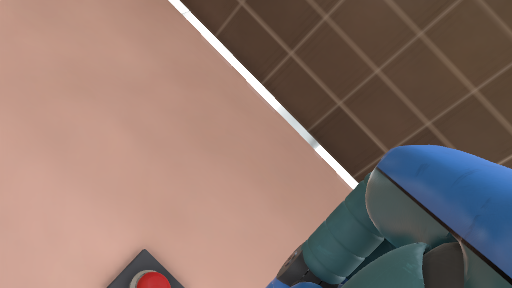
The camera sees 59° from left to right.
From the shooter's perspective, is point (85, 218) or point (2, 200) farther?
point (85, 218)

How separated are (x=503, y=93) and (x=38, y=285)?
30.05 inches

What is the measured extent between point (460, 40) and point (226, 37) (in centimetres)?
44.7

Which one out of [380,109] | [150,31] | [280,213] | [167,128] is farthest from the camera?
[380,109]

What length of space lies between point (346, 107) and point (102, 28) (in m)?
0.478

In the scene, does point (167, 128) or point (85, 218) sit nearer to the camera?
point (85, 218)

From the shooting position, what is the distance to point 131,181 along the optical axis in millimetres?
605

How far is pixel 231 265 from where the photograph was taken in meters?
0.629

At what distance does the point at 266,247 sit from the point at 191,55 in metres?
0.394

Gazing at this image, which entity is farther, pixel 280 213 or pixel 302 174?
pixel 302 174

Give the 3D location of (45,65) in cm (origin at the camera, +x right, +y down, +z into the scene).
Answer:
(-29.1, -10.9, 62.8)

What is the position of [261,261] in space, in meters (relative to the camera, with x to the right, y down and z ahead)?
(0.008, 0.173, 0.668)

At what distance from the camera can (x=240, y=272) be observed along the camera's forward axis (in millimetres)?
632

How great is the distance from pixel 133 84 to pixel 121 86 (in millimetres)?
24

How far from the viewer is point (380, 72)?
33.61 inches

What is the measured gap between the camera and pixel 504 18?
2.422ft

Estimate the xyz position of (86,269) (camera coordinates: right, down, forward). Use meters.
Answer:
(-0.186, 0.138, 0.498)

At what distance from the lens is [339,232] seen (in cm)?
13.8

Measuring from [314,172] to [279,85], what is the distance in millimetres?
197

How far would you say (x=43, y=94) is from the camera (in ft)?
1.961

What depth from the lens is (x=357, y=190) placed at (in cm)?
13.9

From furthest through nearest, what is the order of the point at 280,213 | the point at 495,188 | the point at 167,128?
the point at 280,213 → the point at 167,128 → the point at 495,188

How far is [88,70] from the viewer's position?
2.210 feet
